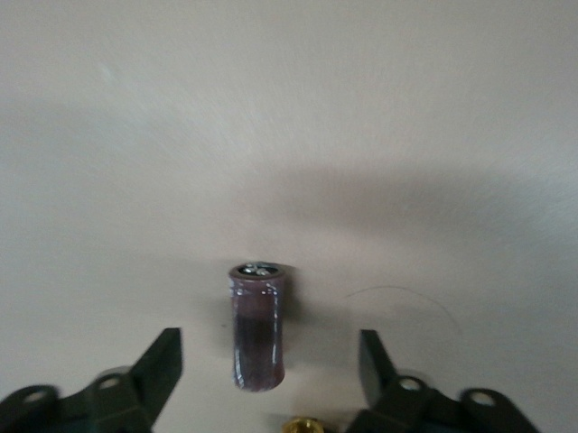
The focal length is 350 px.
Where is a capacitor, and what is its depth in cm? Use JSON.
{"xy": [258, 325], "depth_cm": 17.6}
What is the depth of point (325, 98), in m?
0.18
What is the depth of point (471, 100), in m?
0.17
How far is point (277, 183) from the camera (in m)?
0.19
